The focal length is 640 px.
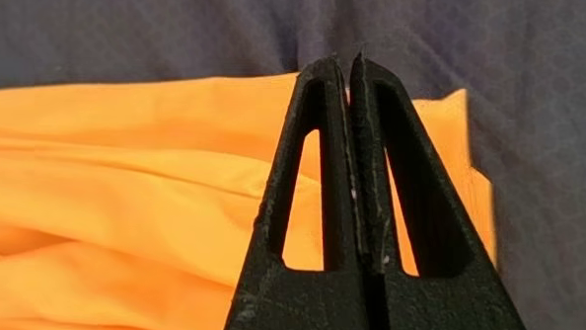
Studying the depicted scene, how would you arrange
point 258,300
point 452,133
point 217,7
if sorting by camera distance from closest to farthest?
point 258,300, point 452,133, point 217,7

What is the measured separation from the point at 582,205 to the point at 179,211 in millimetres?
166

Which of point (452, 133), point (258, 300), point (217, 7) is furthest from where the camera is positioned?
point (217, 7)

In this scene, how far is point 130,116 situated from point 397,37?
0.454ft

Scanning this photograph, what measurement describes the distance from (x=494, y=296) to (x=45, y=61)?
1.123ft

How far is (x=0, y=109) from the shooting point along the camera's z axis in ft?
1.166

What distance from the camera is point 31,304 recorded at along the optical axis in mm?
324

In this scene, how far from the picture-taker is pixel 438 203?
98 mm

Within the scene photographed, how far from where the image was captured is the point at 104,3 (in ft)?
1.177

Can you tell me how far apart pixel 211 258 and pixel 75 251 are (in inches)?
3.53

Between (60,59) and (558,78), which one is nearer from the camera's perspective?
(558,78)

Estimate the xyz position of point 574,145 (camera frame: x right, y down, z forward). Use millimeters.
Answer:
(111, -8, 251)

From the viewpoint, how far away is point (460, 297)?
0.083 meters

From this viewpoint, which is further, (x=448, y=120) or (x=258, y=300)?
(x=448, y=120)

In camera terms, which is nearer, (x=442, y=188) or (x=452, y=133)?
(x=442, y=188)

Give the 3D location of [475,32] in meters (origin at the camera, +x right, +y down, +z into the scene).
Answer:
(0.078, -0.057, 0.270)

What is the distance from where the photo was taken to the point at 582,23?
25.5 cm

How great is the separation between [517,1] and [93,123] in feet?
0.703

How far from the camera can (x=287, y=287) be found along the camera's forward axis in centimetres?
8.4

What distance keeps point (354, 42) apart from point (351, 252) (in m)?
0.214

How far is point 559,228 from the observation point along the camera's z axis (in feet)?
0.821

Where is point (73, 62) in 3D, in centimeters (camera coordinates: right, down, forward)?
(-12.7, -5.9, 36.1)

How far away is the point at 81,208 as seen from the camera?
307 millimetres
